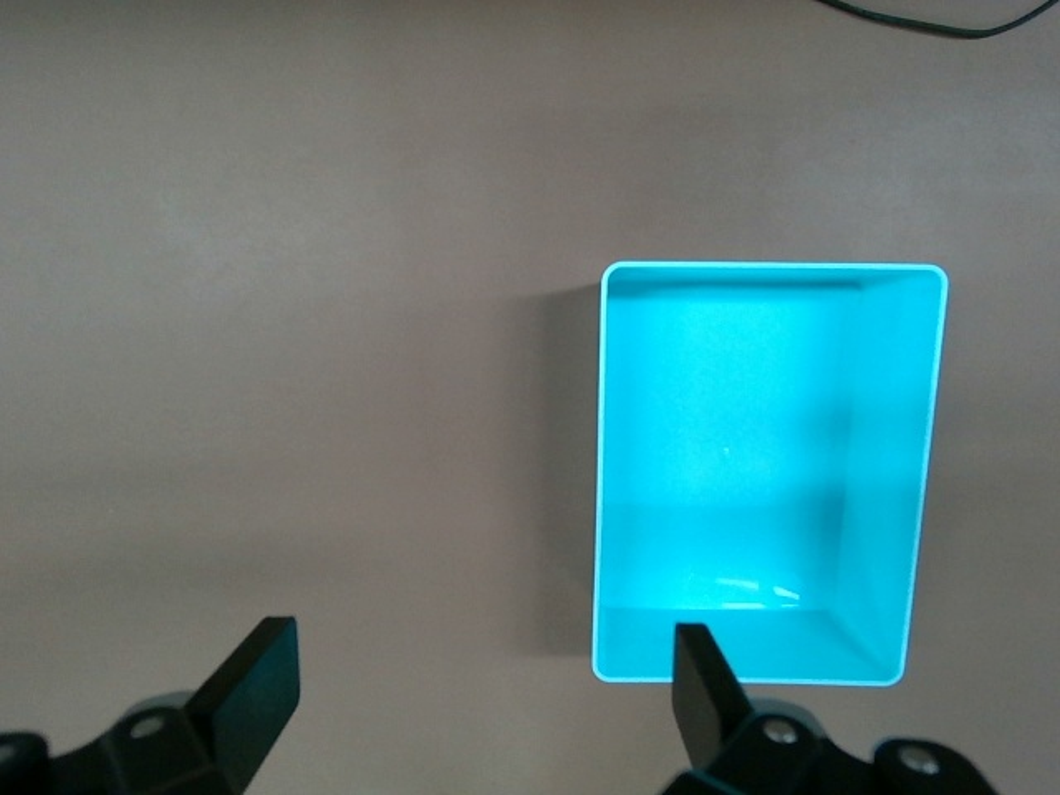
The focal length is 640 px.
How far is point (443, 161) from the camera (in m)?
0.531
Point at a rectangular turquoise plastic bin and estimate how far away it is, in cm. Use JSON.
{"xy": [767, 388], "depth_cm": 55.2}
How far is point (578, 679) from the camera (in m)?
0.605
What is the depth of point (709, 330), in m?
0.546
